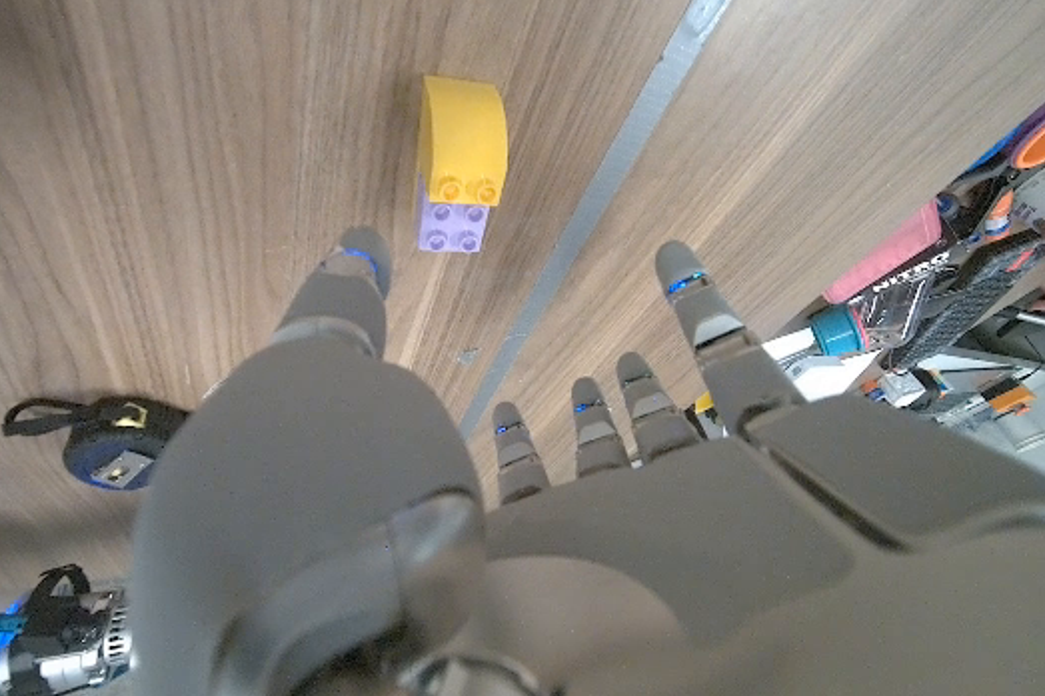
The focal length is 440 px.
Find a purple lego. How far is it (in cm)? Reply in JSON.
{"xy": [452, 223], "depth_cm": 20.9}
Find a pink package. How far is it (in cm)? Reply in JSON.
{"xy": [918, 233], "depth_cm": 47.6}
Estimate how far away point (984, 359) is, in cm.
112.9
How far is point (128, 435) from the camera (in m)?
0.276
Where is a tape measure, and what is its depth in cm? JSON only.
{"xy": [122, 429], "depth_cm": 27.5}
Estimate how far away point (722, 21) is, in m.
0.199
